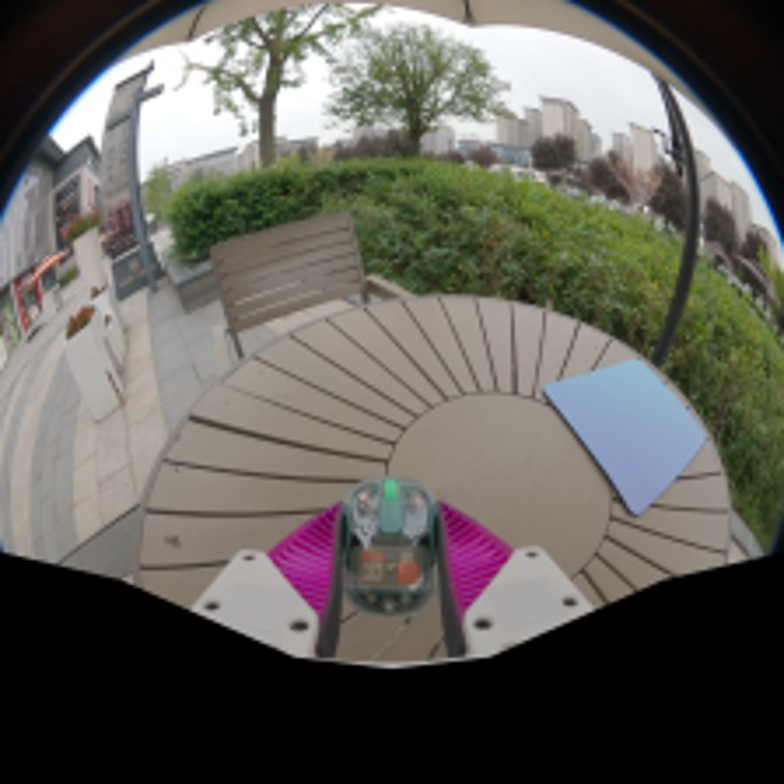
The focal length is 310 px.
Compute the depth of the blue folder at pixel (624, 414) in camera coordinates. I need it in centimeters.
32.1
